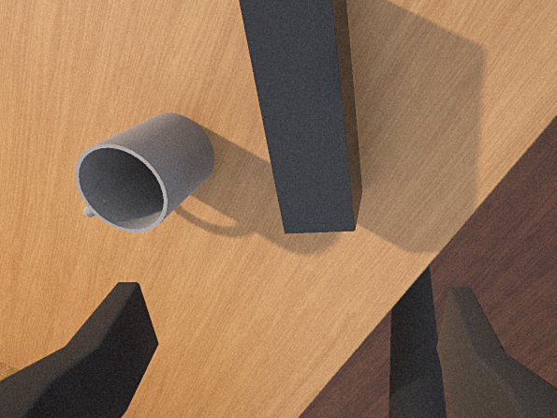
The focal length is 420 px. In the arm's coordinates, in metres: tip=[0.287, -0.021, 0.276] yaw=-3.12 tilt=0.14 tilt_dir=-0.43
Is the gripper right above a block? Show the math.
Block: pixel (307, 106)
Where the gripper would land: (367, 97)
Error right in the picture ~ -0.036 m
Error up in the picture ~ 0.008 m, after correcting for the viewing angle (in raw pixels, the point is below the landing spot)
Picture right, in the arm's axes = (cos(yaw), sin(yaw)) = (cos(-3.12), sin(-3.12)) = (-1.000, -0.022)
Picture up, in the arm's axes = (-sin(yaw), cos(yaw)) = (0.022, -1.000)
Move = error right * picture right + error up * picture up = -0.036 * (-1.000, -0.022) + 0.008 * (0.022, -1.000) = (0.036, -0.007) m
Goal = tip + move = (0.287, -0.021) + (0.036, -0.007) = (0.323, -0.028) m
Distance to move = sqrt(0.036**2 + (-0.007)**2) = 0.037 m
Lined up (within 0.02 m)? 0.037 >= 0.02, so no
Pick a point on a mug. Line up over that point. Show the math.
Mug: pixel (132, 183)
Where the gripper would land: (367, 97)
Error right in the picture ~ -0.209 m
Error up in the picture ~ -0.078 m
Picture right, in the arm's axes = (cos(yaw), sin(yaw)) = (cos(-3.12), sin(-3.12)) = (-1.000, -0.022)
Picture up, in the arm's axes = (-sin(yaw), cos(yaw)) = (0.022, -1.000)
Move = error right * picture right + error up * picture up = -0.209 * (-1.000, -0.022) + (-0.078) * (0.022, -1.000) = (0.207, 0.083) m
Goal = tip + move = (0.287, -0.021) + (0.207, 0.083) = (0.494, 0.062) m
Distance to move = sqrt(0.207**2 + 0.083**2) = 0.223 m
Lined up already (within 0.02 m)? 0.223 >= 0.02, so no
